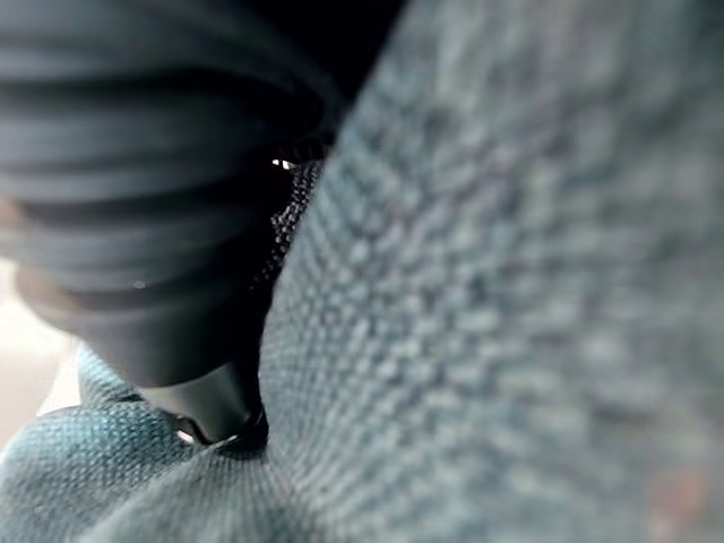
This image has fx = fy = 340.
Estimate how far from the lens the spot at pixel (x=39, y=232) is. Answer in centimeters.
3.7
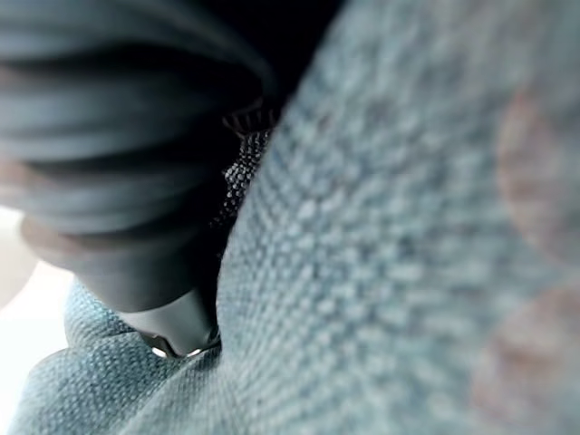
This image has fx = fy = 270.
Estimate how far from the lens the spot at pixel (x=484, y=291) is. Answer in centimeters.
3.0
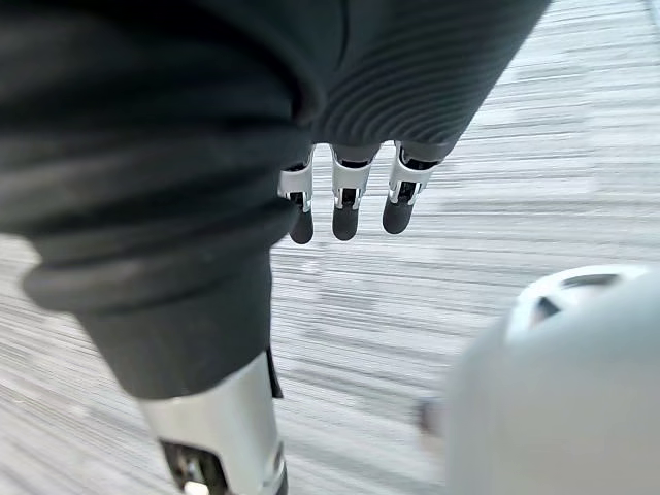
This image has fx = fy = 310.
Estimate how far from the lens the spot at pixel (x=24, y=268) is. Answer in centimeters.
91.5
